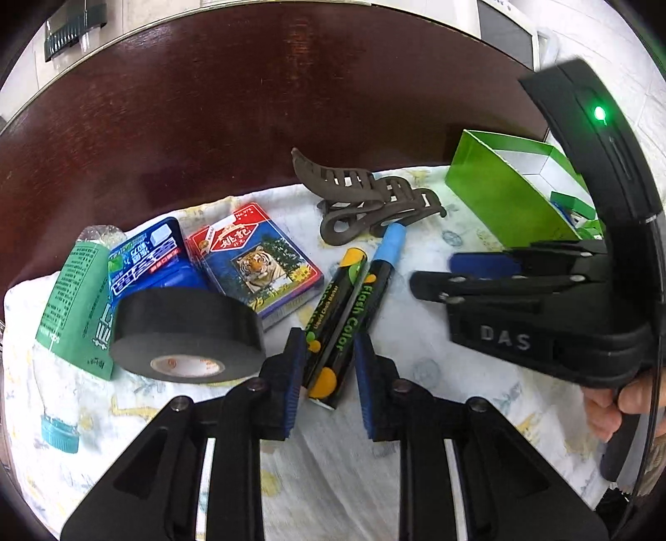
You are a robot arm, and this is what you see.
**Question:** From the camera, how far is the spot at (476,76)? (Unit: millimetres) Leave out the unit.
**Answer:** 154

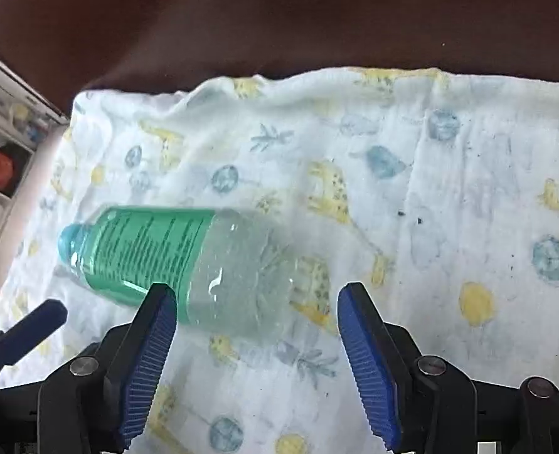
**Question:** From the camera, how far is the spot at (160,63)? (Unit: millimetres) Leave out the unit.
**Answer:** 262

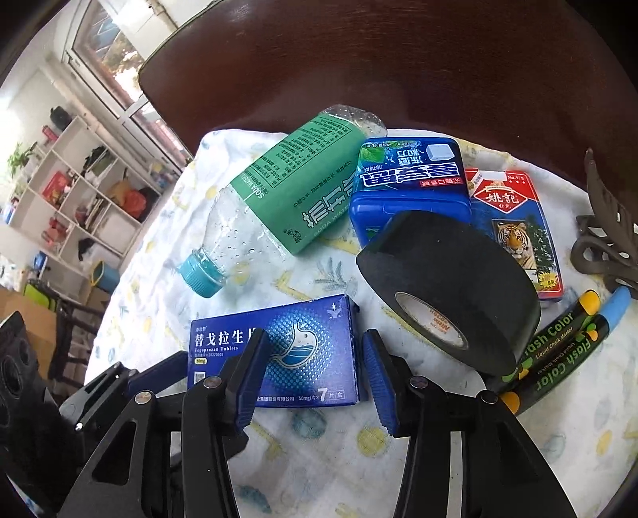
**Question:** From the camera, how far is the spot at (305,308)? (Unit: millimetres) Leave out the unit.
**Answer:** 119

